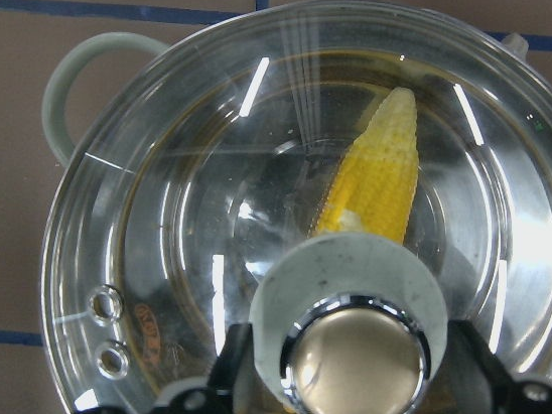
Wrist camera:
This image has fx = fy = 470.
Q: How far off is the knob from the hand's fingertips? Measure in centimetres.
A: 2.3 cm.
